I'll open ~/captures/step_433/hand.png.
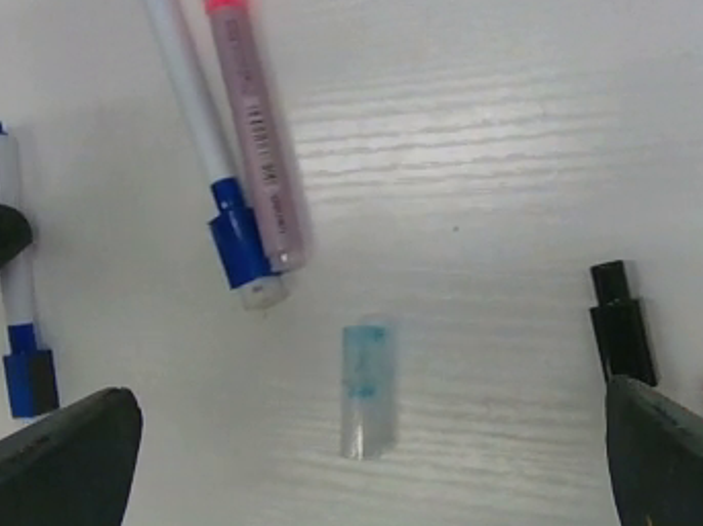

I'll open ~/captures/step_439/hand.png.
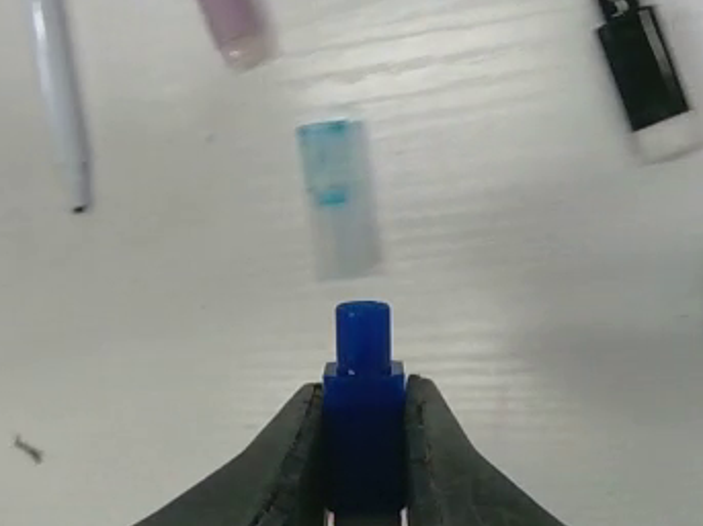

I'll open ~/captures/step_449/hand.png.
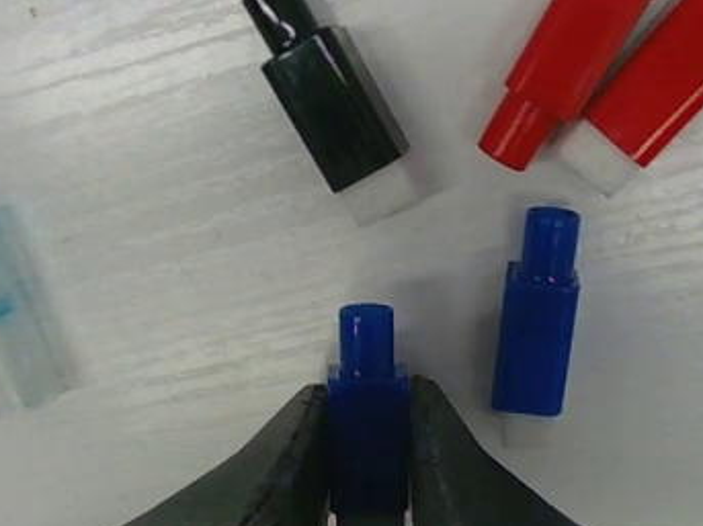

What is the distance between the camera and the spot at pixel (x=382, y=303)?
Roughly 13.9 centimeters from the viewpoint.
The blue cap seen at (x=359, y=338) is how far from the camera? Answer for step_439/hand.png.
13.5 centimeters from the camera.
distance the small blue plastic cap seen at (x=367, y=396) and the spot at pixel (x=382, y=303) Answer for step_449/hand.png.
Estimated: 1.6 centimeters.
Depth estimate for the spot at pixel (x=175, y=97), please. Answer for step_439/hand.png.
Its depth is about 21.9 centimeters.
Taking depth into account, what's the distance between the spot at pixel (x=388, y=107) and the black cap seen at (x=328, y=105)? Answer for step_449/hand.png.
About 1.3 centimeters apart.
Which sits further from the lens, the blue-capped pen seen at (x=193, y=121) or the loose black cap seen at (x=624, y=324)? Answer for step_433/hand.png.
My answer is the blue-capped pen.
